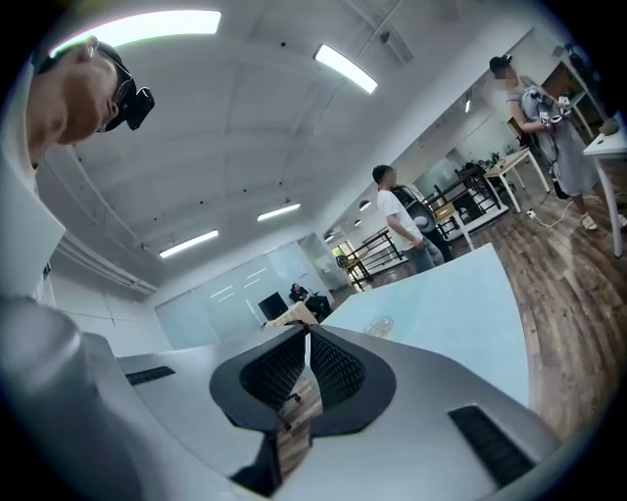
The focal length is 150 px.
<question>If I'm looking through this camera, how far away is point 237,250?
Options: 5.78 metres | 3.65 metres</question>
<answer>3.65 metres</answer>
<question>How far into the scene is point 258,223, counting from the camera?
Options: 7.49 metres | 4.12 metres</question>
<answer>4.12 metres</answer>
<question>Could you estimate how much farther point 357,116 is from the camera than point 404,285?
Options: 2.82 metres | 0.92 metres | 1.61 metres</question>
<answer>1.61 metres</answer>
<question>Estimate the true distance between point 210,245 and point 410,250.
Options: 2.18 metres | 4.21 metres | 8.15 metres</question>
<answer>4.21 metres</answer>
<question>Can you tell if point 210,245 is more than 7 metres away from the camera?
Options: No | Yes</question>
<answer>No</answer>
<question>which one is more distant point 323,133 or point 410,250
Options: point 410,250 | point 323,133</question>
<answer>point 323,133</answer>
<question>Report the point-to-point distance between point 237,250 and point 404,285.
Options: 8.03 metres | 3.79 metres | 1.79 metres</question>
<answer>3.79 metres</answer>
